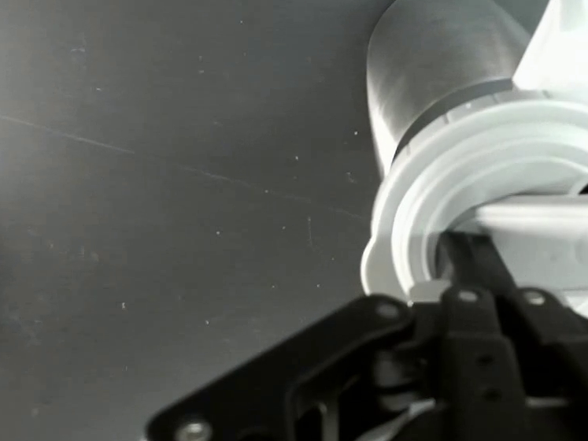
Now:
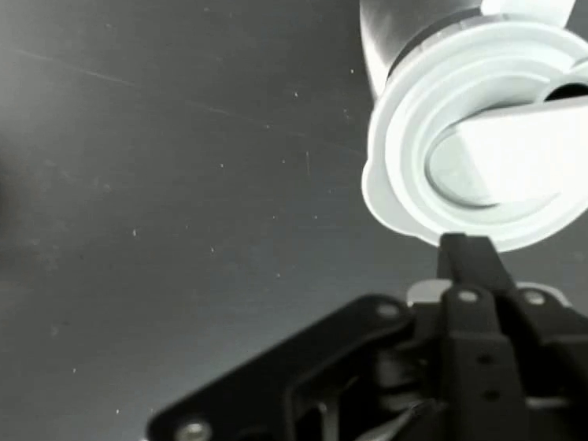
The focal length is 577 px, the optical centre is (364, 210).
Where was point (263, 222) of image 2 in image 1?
[261, 291]
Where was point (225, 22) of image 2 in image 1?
[222, 84]
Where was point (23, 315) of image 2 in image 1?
[0, 394]
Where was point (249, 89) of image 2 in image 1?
[247, 153]
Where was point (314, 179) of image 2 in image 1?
[316, 245]
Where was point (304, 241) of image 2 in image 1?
[305, 310]
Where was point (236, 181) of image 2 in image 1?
[233, 248]
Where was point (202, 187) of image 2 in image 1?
[196, 255]
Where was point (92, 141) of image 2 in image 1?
[79, 209]
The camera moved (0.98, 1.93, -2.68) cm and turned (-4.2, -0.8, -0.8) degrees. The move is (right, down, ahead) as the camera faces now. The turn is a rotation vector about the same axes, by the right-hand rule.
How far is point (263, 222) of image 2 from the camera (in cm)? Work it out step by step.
Match in image 1: (261, 291)
Lens distortion: small
With the camera's turn undone = (261, 291) rotated by (4.2, 0.8, 0.8) degrees = (269, 247)
Parallax in y = 247 - 222 = 25 px
Pixels from centre = 247 - 210 = 37 px
Depth = (focal length · move down - pixels from centre · move ahead) / parallax = (577 · 1.93 - 37 · (-2.68)) / 25 = (1113.61 - (-99.16)) / 25 = 1212.77 / 25 = 48.5 cm
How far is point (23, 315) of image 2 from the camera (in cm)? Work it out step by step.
Match in image 1: (0, 394)
Lens distortion: small
With the camera's turn undone = (0, 394) rotated by (4.2, 0.8, 0.8) degrees = (16, 342)
Parallax in y = 342 - 315 = 27 px
Pixels from centre = 342 - 210 = 132 px
Depth = (focal length · move down - pixels from centre · move ahead) / parallax = (577 · 1.93 - 132 · (-2.68)) / 27 = (1113.61 - (-353.76)) / 27 = 1467.37 / 27 = 54.3 cm
